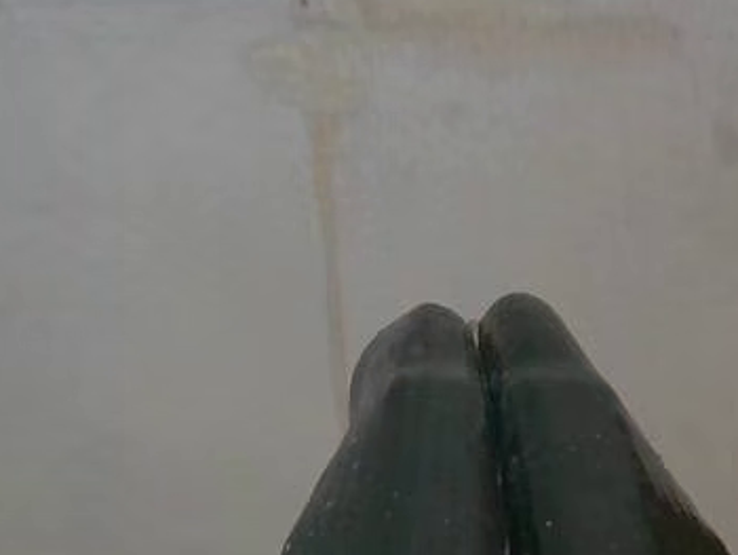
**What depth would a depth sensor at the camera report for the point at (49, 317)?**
48.2 centimetres

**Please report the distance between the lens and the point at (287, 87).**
38.4 centimetres

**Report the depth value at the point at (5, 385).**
51.5 centimetres

